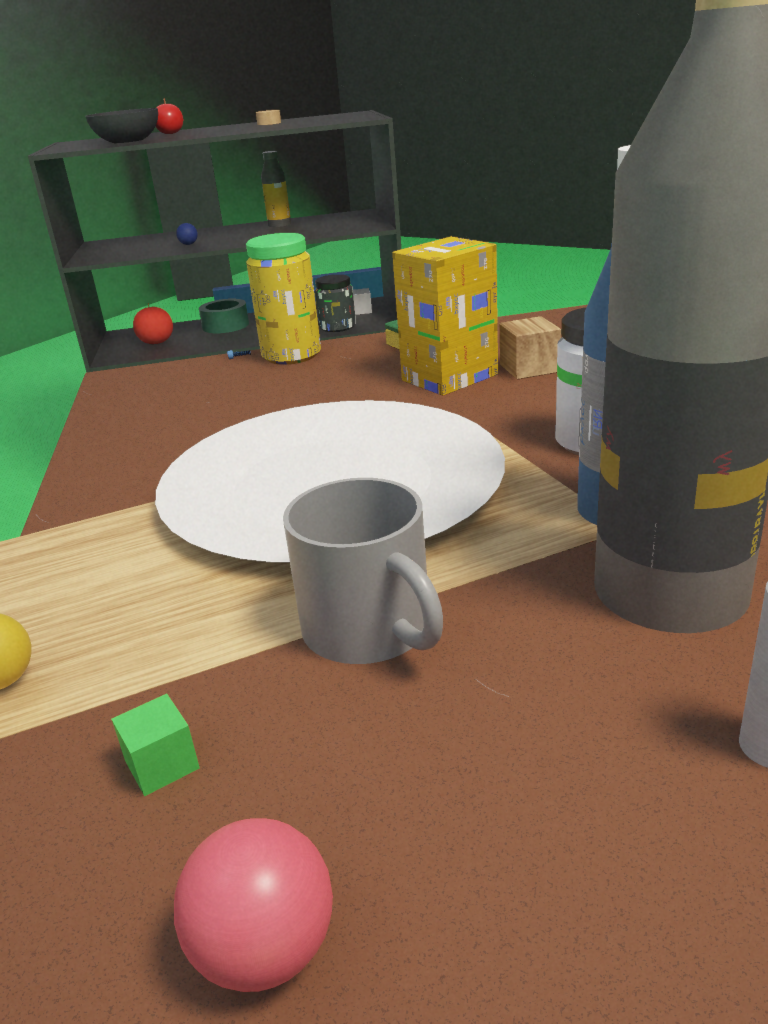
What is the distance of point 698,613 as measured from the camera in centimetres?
44.8

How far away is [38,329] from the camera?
3358 millimetres

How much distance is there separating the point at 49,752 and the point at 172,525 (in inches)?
7.67

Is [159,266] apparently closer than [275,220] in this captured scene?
No

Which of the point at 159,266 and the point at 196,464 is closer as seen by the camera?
the point at 196,464

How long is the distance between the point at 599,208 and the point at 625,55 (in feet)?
2.075

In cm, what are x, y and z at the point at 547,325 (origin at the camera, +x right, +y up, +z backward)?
(15.7, 17.9, -79.7)

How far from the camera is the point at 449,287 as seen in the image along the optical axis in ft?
2.426

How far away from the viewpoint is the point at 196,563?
558 mm

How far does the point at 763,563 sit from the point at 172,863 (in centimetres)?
37.5

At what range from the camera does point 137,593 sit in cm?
53.2

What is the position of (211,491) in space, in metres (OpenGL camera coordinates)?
(-0.131, 0.016, -0.629)

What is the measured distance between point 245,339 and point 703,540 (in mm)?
1502

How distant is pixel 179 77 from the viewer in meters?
3.618

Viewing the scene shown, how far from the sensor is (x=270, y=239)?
2.811 ft

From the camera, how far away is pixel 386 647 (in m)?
0.451

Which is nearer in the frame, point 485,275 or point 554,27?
point 485,275
